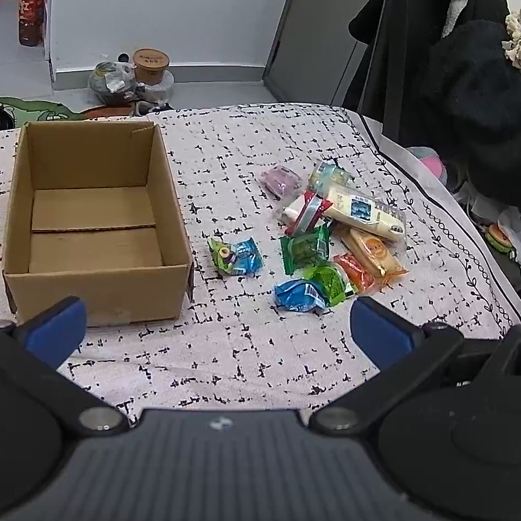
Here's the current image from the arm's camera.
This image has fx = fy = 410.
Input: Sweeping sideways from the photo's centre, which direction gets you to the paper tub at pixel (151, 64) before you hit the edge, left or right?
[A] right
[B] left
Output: [B]
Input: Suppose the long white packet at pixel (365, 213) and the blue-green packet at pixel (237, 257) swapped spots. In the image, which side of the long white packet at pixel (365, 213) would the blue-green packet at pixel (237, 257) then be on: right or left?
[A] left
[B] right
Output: [B]
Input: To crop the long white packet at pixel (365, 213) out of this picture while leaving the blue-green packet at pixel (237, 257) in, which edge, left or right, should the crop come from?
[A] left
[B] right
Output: [B]
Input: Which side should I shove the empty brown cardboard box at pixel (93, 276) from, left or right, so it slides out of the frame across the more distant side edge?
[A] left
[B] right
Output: [A]
